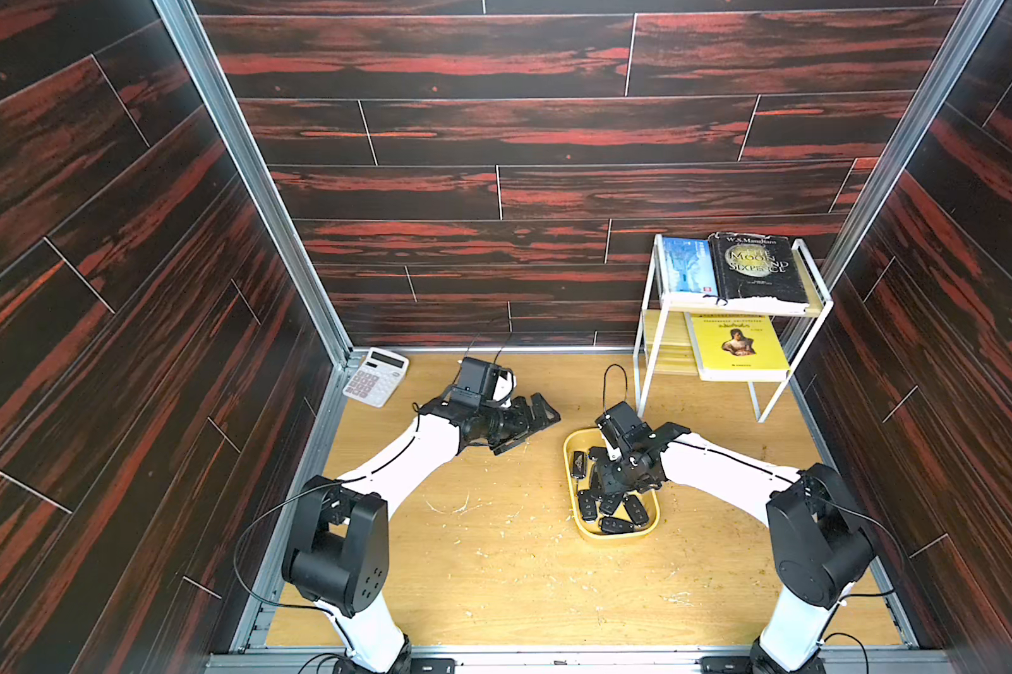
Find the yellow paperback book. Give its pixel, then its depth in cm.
(726, 346), 97.2 cm
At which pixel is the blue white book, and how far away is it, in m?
(688, 269), 0.891 m
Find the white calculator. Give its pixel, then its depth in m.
(379, 377), 1.151 m
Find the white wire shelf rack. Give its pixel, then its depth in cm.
(740, 310), 83.9 cm
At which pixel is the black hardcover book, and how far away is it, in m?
(745, 265), 0.890 m
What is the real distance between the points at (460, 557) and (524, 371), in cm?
49.8
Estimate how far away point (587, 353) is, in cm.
125.4
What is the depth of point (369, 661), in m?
0.616
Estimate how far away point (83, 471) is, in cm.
56.2
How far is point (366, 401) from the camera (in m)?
1.124
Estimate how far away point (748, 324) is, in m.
1.010
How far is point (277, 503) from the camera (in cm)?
97.8
